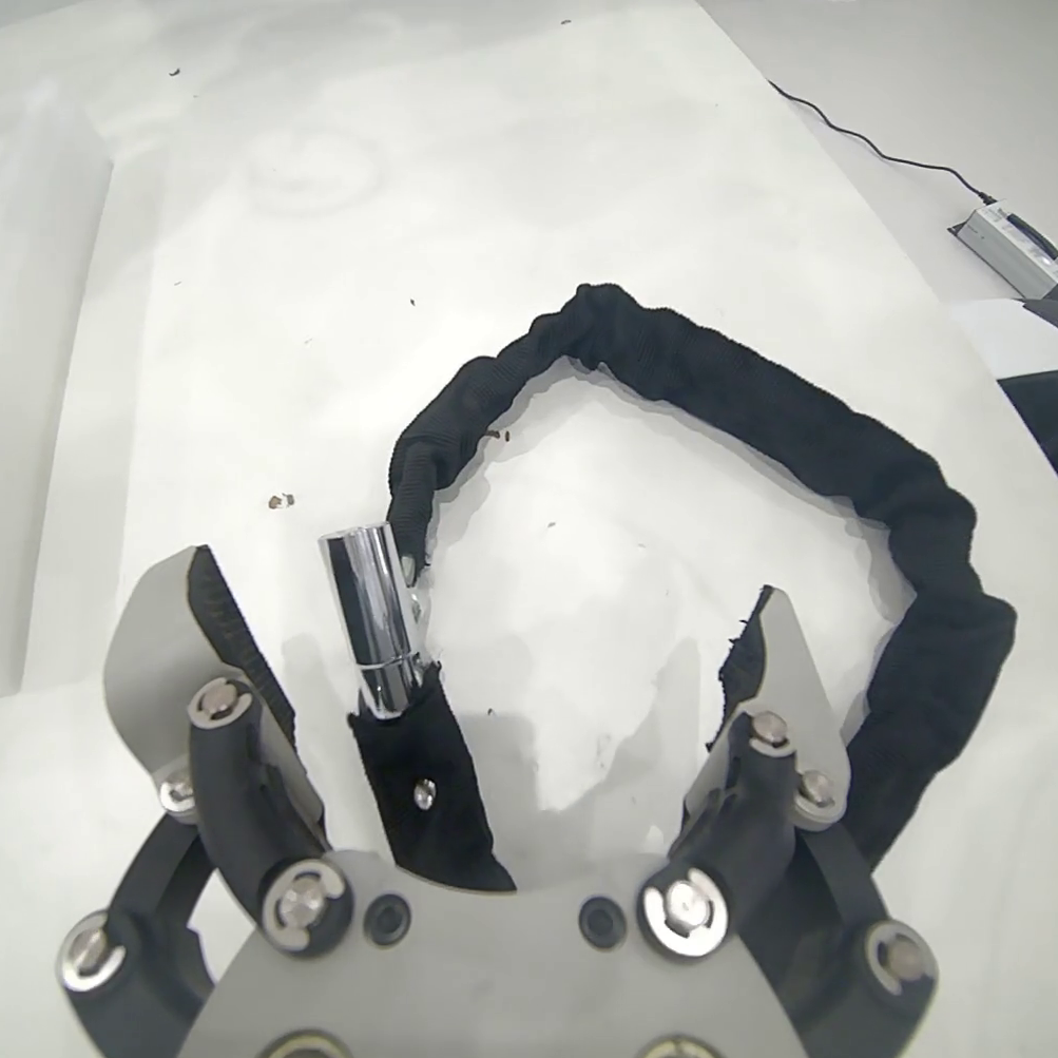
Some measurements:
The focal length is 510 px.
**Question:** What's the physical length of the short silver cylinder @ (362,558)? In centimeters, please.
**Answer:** ~4.8 centimeters.

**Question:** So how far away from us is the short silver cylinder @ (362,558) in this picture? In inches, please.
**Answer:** ~4.9 inches.

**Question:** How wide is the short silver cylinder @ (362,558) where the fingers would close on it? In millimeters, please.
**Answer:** ~18 millimeters.

